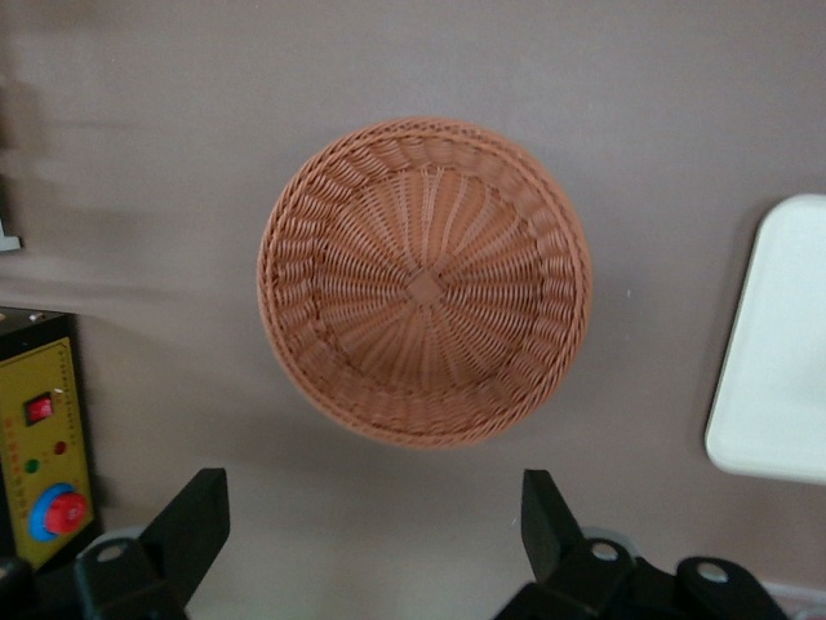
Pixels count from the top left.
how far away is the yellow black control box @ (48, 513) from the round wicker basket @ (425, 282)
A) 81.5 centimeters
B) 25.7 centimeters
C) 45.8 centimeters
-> C) 45.8 centimeters
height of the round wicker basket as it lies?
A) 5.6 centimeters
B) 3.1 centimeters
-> A) 5.6 centimeters
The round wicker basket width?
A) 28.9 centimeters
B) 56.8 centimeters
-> A) 28.9 centimeters
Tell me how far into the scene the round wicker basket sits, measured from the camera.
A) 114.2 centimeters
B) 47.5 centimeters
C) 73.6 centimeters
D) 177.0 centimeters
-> B) 47.5 centimeters
